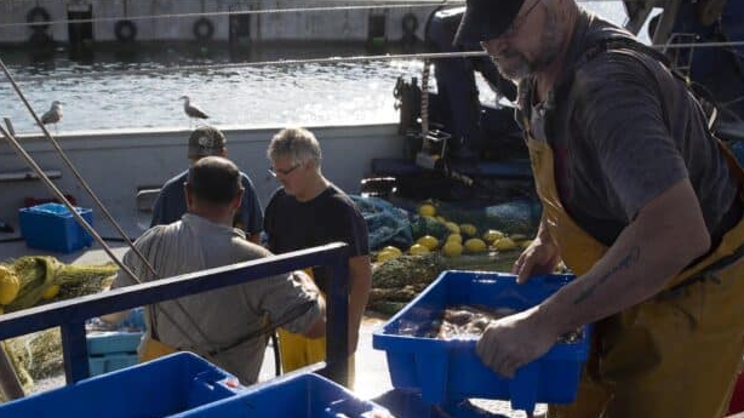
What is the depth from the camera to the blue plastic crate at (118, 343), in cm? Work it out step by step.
Edge pixels: (86, 344), (140, 343)
True size across the view ≈ 33.5 cm
Size in pixels = √((140 - 86)² + (344 - 343)²) = 54 px
Focal length ≈ 840 px
Depth = focal length · true size / size in pixels = 840 · 33.5 / 54 = 521.1 cm
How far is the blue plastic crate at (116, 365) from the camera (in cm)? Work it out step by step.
Edge pixels: (89, 366), (138, 359)
True size across the view ≈ 30.9 cm
Size in pixels = √((138 - 89)² + (366 - 359)²) = 49 px
Depth = focal length · true size / size in pixels = 840 · 30.9 / 49 = 529.7 cm
